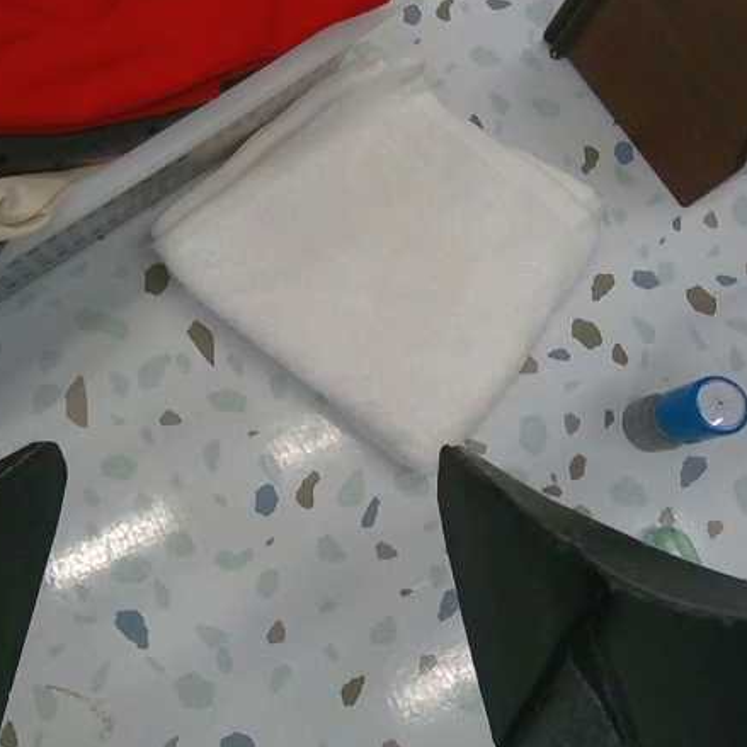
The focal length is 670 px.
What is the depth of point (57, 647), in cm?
32.0
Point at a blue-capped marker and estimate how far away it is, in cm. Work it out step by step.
Pixel: (710, 407)
Edge pixels: (679, 389), (693, 443)
Apparent span = sqrt((693 - 679)^2 + (443 - 389)^2) = 56 px
Actual span: about 2.7 cm
Depth = focal length * actual span / apparent span = 670 * 2.7 / 56 = 32.3 cm
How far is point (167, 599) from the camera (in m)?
0.326
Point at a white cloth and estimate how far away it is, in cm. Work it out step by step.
Pixel: (397, 254)
Edge pixels: (258, 133), (526, 352)
Apparent span = sqrt((526 - 258)^2 + (352 - 133)^2) = 346 px
Actual span: about 18.1 cm
Depth = focal length * actual span / apparent span = 670 * 18.1 / 346 = 35.0 cm
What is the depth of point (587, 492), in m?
0.342
